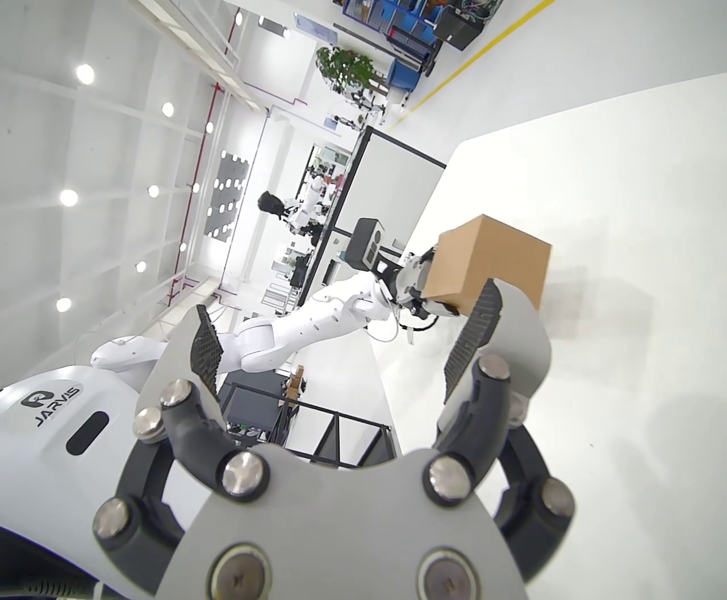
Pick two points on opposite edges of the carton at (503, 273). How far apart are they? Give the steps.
Real size ~ 11.2 cm
Edge pixels: (435, 253), (543, 285)
Apparent size = sqrt((543 - 435)**2 + (285 - 253)**2) = 113 px
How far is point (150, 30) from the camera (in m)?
3.829
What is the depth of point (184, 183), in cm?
569.4
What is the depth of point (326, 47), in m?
4.399
